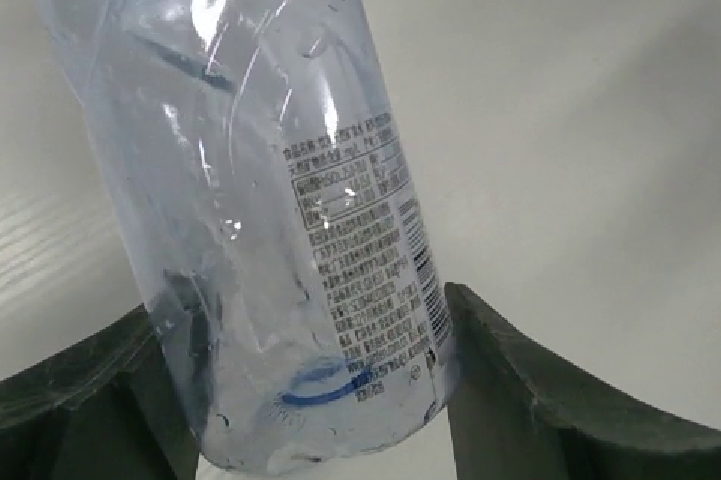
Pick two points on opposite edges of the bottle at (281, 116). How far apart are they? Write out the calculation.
Physical size ≈ 4.5 cm
Endpoints: (105, 178), (382, 81)
Size in the image = √((382 − 105)² + (178 − 81)²) = 293 px
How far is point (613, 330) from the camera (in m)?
0.376
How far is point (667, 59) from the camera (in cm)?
42.5
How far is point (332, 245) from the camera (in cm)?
9.6
